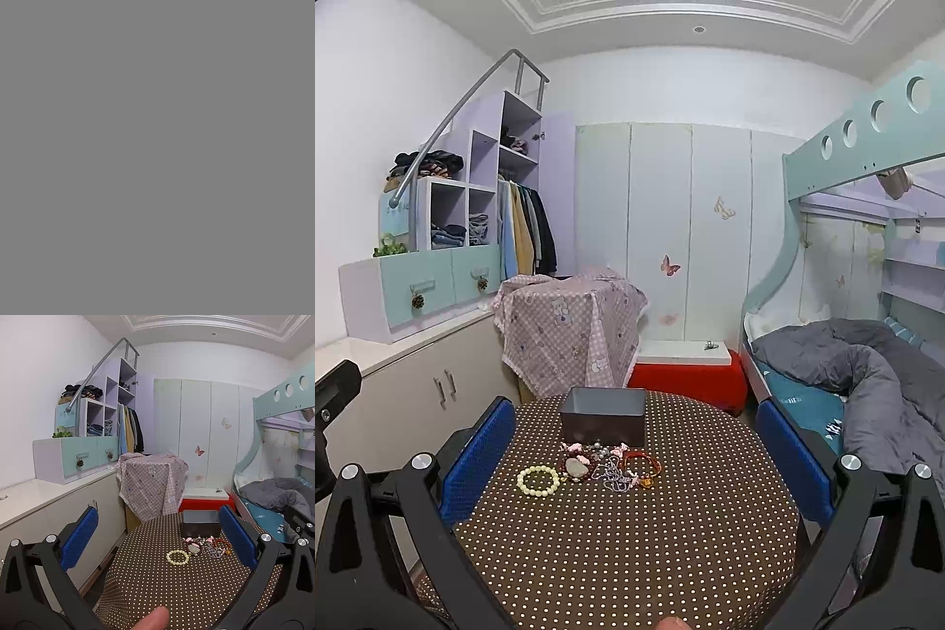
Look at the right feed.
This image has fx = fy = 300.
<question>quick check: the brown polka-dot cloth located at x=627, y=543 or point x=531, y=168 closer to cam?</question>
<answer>the brown polka-dot cloth located at x=627, y=543</answer>
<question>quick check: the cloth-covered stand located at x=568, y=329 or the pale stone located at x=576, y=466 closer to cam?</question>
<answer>the pale stone</answer>
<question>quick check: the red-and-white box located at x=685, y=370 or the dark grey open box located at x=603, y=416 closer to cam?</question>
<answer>the dark grey open box</answer>
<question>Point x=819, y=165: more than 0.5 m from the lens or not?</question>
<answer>yes</answer>
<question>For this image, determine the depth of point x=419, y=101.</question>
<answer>96.2 cm</answer>
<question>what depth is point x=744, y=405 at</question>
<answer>168.6 cm</answer>
